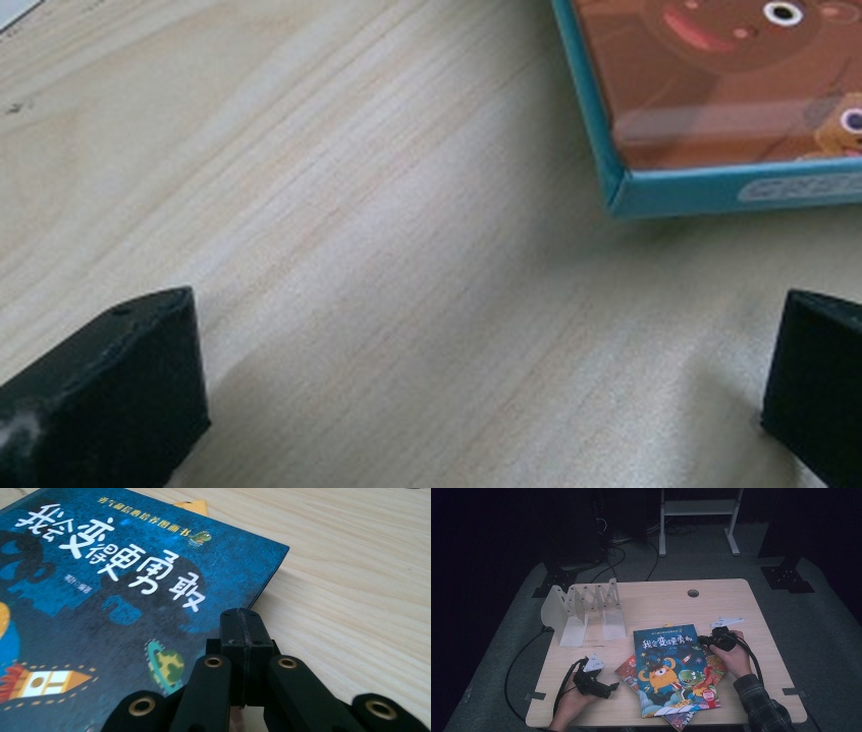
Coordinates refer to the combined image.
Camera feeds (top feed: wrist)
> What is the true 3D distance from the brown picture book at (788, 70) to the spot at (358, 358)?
7.9 centimeters
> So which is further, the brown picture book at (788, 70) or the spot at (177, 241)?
the spot at (177, 241)
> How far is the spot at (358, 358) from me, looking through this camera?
9.8 centimeters
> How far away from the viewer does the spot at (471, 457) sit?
9.0 centimeters
